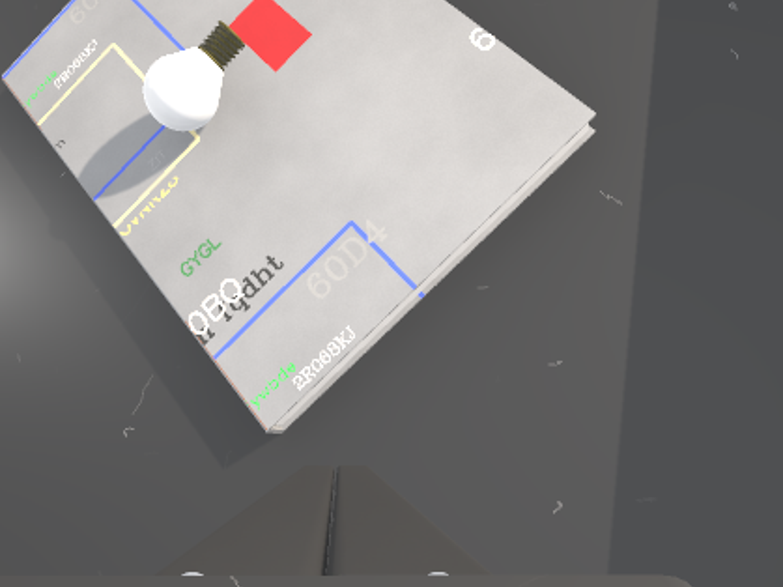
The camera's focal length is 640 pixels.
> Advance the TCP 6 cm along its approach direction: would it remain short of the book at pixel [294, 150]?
yes
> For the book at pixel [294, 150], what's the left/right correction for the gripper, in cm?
left: 2.3
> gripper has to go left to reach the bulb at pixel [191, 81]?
yes
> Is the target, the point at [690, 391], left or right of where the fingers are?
right
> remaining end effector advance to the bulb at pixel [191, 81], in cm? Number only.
13.5
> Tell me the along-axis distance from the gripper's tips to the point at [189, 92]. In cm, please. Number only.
13.4
